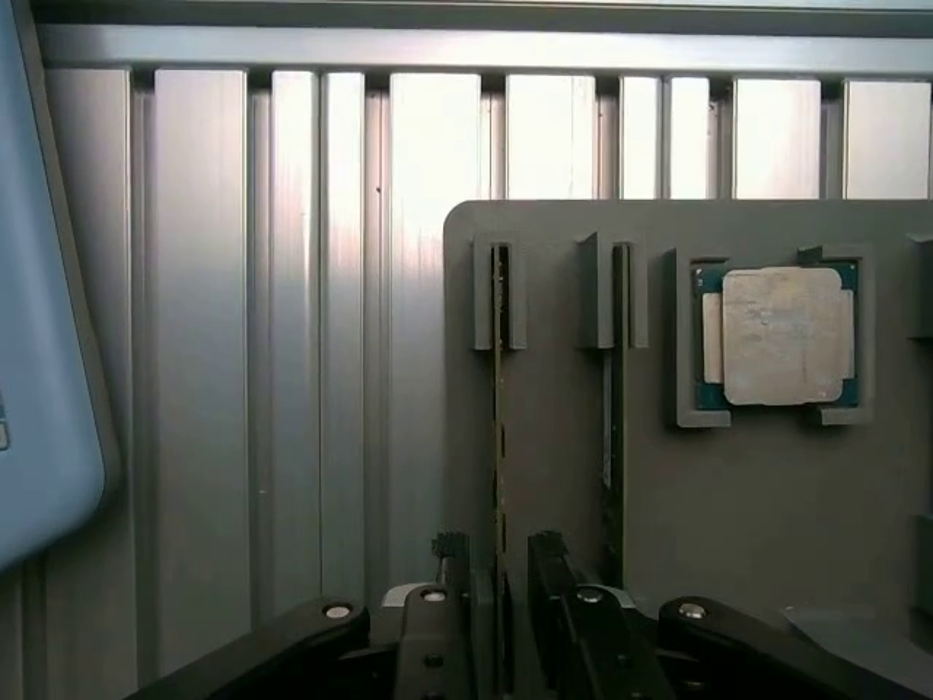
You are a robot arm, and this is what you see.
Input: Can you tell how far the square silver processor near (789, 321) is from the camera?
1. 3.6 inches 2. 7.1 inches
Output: 2
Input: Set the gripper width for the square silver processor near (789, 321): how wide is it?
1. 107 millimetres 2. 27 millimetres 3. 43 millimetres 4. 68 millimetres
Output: 3
